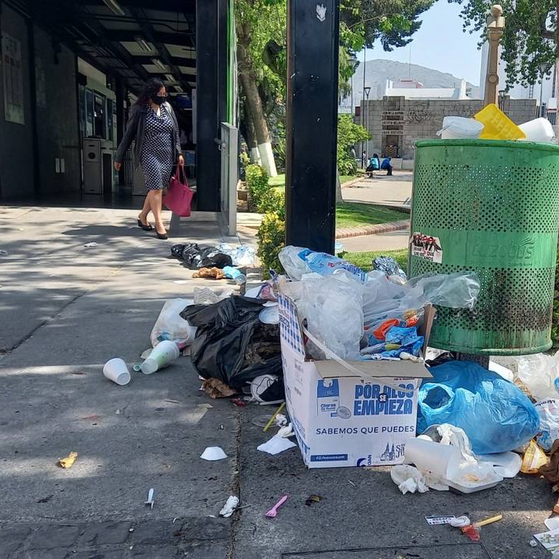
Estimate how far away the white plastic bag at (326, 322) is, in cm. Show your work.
Edge pixels: (342, 276), (342, 359)
Real size: about 36.9 cm
Apparent size = 359 - 276 = 83 px
Focal length: about 700 px
Depth = focal length * real size / apparent size = 700 * 36.9 / 83 = 311.2 cm
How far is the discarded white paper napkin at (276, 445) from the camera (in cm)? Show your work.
Edge pixels: (258, 450), (288, 438)
Real size: about 15.4 cm
Apparent size = sqrt((288 - 258)^2 + (450 - 438)^2) = 32 px
Depth = focal length * real size / apparent size = 700 * 15.4 / 32 = 336.9 cm
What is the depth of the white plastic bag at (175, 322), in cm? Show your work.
Edge pixels: (179, 298), (179, 344)
Real size: about 30.0 cm
Apparent size = 344 - 298 = 46 px
Depth = focal length * real size / apparent size = 700 * 30.0 / 46 = 456.5 cm
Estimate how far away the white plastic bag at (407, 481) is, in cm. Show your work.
Edge pixels: (391, 478), (425, 478)
Real size: about 14.6 cm
Apparent size = 425 - 391 = 34 px
Depth = focal length * real size / apparent size = 700 * 14.6 / 34 = 300.6 cm
